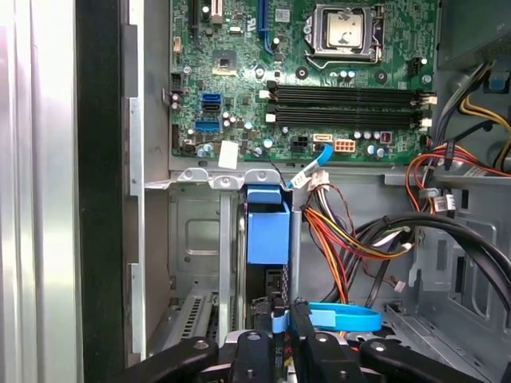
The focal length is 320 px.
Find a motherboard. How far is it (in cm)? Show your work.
Position in the image: (283, 79)
Edge pixels: (170, 77), (431, 82)
Apparent span = sqrt((431 - 170)^2 + (82 - 77)^2) = 261 px
True span: about 24.5 cm
Distance from the camera = focal length * true span / apparent span = 320 * 24.5 / 261 = 30.0 cm
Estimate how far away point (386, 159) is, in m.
0.304
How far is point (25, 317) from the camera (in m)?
0.316
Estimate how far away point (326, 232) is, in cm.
25.2
